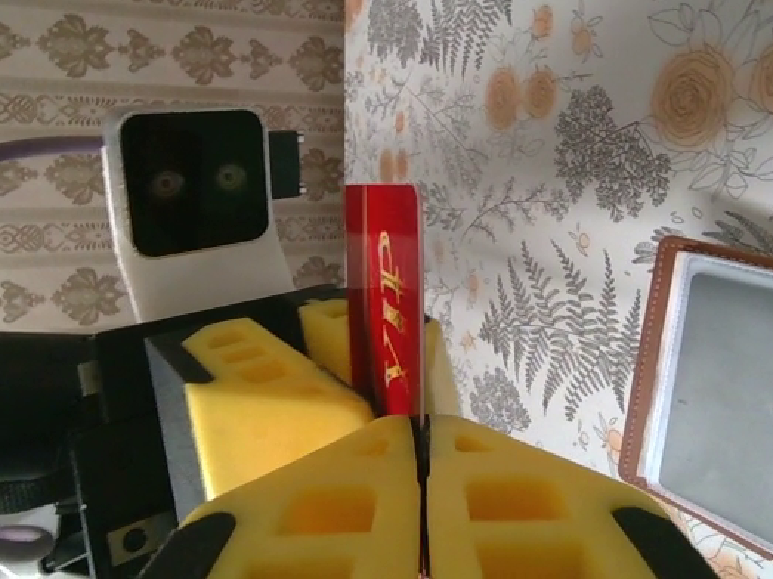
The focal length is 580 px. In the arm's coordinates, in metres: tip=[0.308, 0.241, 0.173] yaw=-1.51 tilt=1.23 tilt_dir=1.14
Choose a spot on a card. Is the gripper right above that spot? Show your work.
Card: pixel (385, 299)
Spot straight below the gripper: right of the image
Gap right in the image: about -0.003 m
Gap up in the image: about 0.023 m
Image right, in the arm's axes = (cos(yaw), sin(yaw)) = (cos(-1.51), sin(-1.51)) = (0.061, -0.998)
Image up, in the arm's axes = (-sin(yaw), cos(yaw)) = (0.998, 0.061)
Move = gap right * image right + gap up * image up = -0.003 * (0.061, -0.998) + 0.023 * (0.998, 0.061) = (0.023, 0.004) m
New position = tip + move = (0.308, 0.241) + (0.023, 0.004) = (0.331, 0.245) m
Distance to move = sqrt(0.023^2 + 0.004^2) = 0.023 m
Lined up (within 0.02 m)? 0.023 >= 0.02, so no
